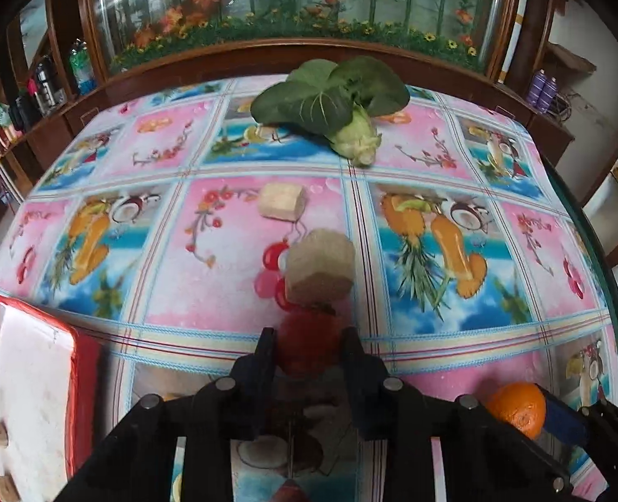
**Is it the case that the spot at pixel (123, 382) is closer to the camera than the spot at pixel (401, 147)?**
Yes

**Is it the case that the spot at pixel (201, 320) is closer to the camera than the spot at pixel (365, 427)?**
No

**Is it the case that the spot at pixel (463, 346) is closer to the camera than the spot at pixel (314, 447)?**
No

**How far back from the lens is the spot at pixel (245, 114) (millimeters)? Tell me briefly.**
252 millimeters from the camera.

**How far off is the spot at pixel (365, 427) from the spot at pixel (463, 346) (millimeters)? Tell me briefly.**
About 94 millimeters apart.

**Between the spot at pixel (314, 447) and the spot at pixel (123, 382), how far is it (millimeters)? Tell me briefly.**
The distance is about 110 millimeters.

